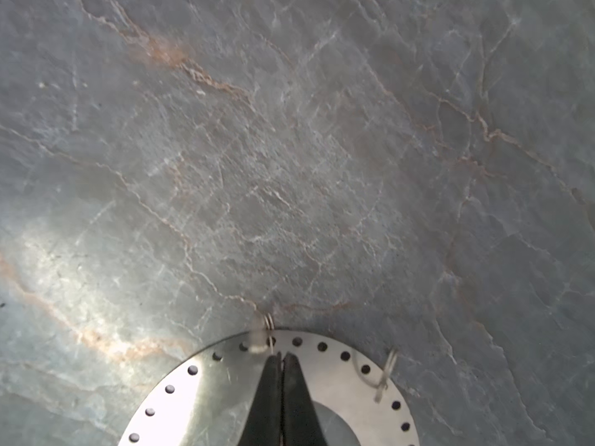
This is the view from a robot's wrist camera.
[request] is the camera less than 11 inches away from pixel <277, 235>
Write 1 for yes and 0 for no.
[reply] 1
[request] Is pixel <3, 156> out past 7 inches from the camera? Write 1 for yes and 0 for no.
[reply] 0
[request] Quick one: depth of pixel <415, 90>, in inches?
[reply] Roughly 5.2 inches.
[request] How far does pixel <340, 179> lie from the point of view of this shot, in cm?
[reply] Close to 12.6 centimeters.
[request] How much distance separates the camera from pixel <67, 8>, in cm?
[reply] 10.0 centimeters from the camera.
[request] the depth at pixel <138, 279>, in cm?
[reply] About 11.1 centimeters from the camera.
